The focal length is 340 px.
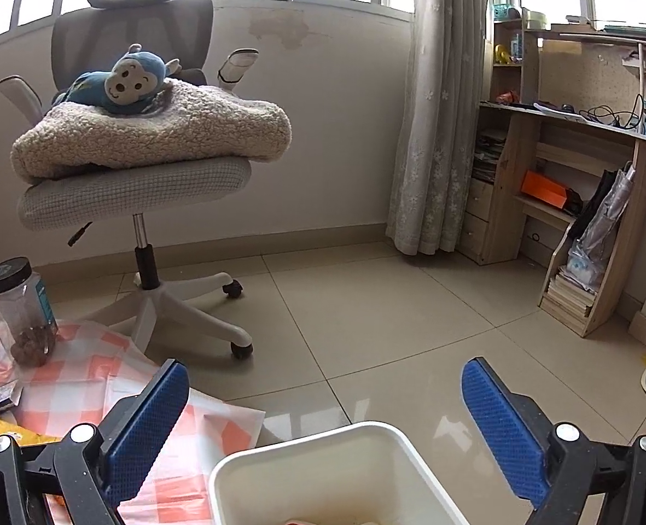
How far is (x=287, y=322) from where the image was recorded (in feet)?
3.244

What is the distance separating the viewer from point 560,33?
942mm

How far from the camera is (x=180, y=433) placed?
33.3 cm

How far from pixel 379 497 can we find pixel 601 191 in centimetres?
105.6

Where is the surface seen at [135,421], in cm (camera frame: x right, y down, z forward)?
(-5.1, 4.3, 7.4)

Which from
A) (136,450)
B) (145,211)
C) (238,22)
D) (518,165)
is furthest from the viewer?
(518,165)

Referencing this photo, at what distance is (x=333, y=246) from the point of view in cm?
152.1

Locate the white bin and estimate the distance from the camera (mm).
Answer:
(438,494), 267 mm

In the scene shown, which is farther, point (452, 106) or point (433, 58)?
point (452, 106)

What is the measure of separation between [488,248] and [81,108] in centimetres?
151.5

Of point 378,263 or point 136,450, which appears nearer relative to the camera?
point 136,450

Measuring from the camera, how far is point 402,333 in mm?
961

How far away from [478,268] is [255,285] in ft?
3.084

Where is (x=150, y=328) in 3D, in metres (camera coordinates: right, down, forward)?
(-0.440, 0.166, 0.771)

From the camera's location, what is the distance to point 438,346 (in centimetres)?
90.0

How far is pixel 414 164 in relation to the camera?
47.86 inches

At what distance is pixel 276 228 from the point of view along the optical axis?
4.654 feet

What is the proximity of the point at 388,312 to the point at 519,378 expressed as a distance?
0.464m
